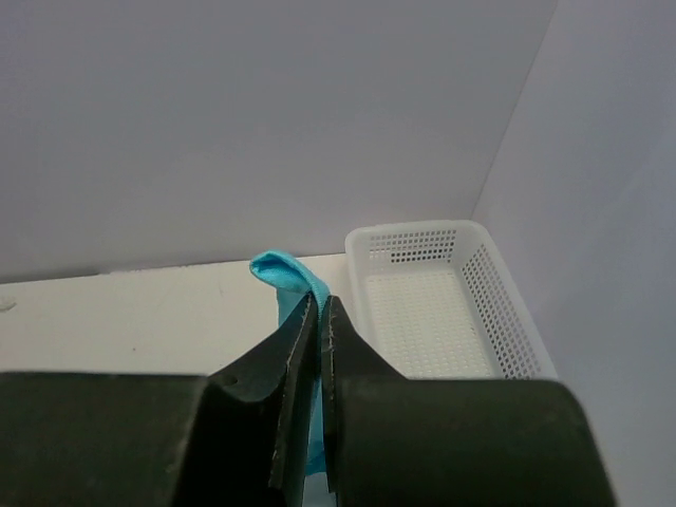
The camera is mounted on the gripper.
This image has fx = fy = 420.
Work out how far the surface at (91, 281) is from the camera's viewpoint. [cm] ~78.4 cm
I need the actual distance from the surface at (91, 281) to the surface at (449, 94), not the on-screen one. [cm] ~71.9 cm
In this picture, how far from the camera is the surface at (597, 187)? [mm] ~486 mm
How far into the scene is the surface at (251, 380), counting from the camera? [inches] ~3.0 in
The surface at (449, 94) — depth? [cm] ~60.2 cm
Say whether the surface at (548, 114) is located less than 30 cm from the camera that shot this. No
